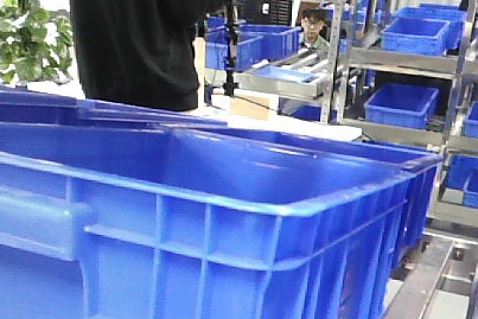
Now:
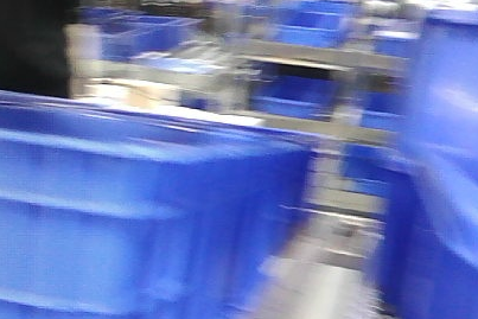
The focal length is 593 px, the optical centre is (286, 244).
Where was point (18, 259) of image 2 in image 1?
[164, 302]
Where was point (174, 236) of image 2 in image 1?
[305, 282]
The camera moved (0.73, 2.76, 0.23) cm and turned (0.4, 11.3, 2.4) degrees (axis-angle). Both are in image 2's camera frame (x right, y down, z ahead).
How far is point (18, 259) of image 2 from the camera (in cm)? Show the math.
Same point in image 1: (164, 302)
Lens distortion: small
With the camera's turn undone = (164, 302) rotated by (-0.4, -11.3, -2.4) degrees = (38, 318)
Shift in y = 318 - 259 = 59 px
Pixels from centre = 318 - 244 = 74 px
Depth = (focal length × move down - pixels from centre × move ahead) / shift = (593 × 2.76 - 74 × 0.23) / 59 = (1636.68 - 17.02) / 59 = 1619.66 / 59 = 27.5 cm
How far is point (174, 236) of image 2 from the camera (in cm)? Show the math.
Same point in image 1: (305, 282)
Lens distortion: small
With the camera's turn undone = (305, 282) rotated by (-0.4, -11.3, -2.4) degrees = (189, 288)
Shift in y = 288 - 236 = 52 px
Pixels from centre = 288 - 244 = 44 px
Depth = (focal length × move down - pixels from centre × move ahead) / shift = (593 × 2.76 - 44 × 0.23) / 52 = (1636.68 - 10.12) / 52 = 1626.56 / 52 = 31.3 cm
